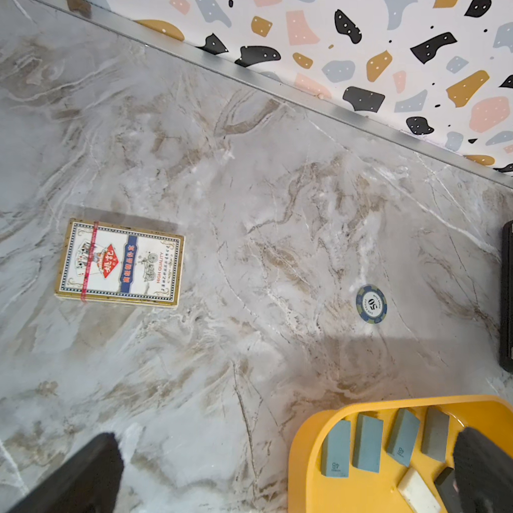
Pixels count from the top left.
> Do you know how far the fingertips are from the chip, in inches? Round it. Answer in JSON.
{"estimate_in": 11}
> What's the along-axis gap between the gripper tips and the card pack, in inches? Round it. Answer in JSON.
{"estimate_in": 7}
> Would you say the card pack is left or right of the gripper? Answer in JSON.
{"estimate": "left"}
